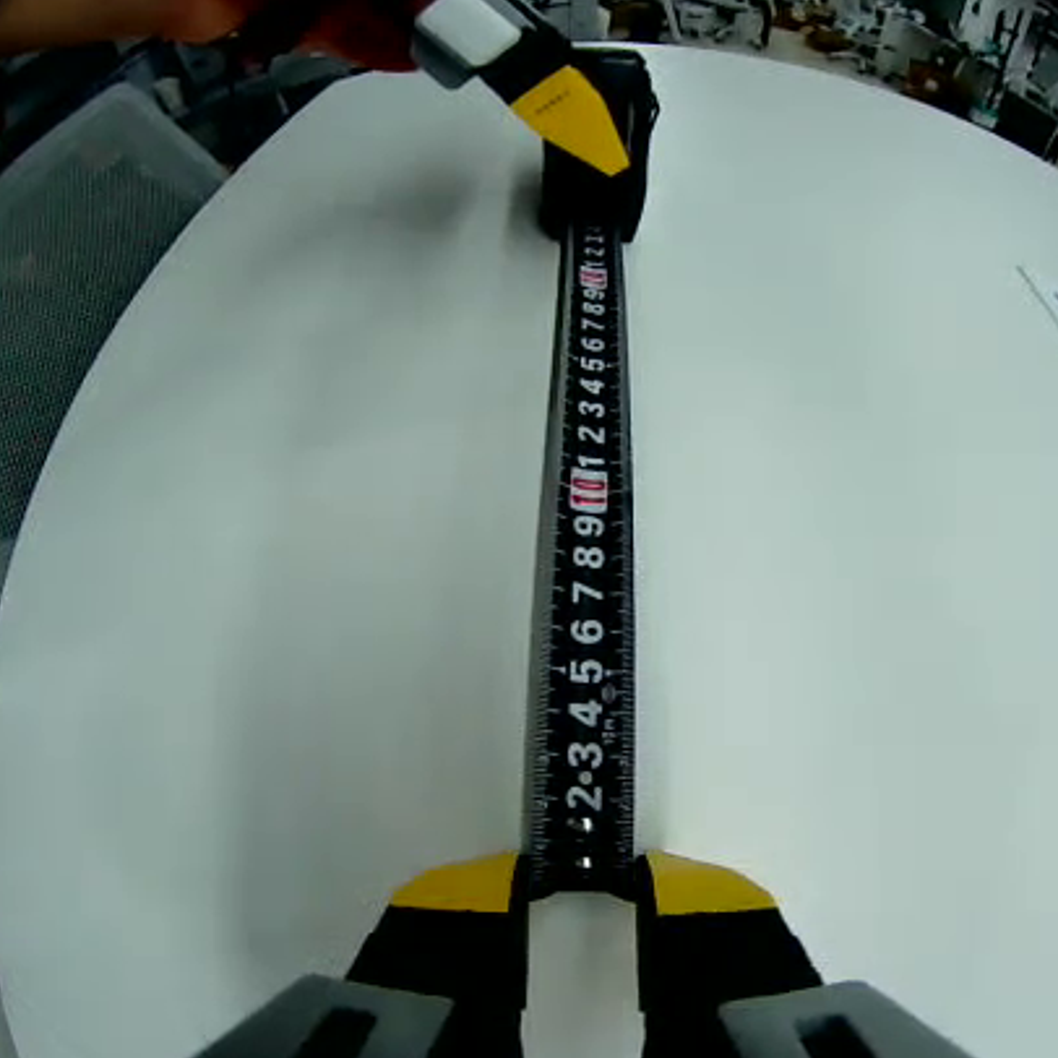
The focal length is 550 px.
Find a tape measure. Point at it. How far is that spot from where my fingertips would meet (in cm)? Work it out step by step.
Where the fingertips would meet: pixel (606, 849), depth ≈ 12.5 cm
Tape measure: pixel (577, 845), depth ≈ 10.9 cm
Ahead = object depth − fingertip depth = 10.9 − 12.5 = -1.6 cm
Right of the fingertips ≈ -0.7 cm
Down from the fingertips ≈ -0.9 cm
Straight-line distance = √(ahead² + right² + down²) = √((-1.6)² + (-0.7)² + (-0.9)²) = 2.0 cm
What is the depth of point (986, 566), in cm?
15.7
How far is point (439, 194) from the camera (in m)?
0.230
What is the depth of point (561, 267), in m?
0.193
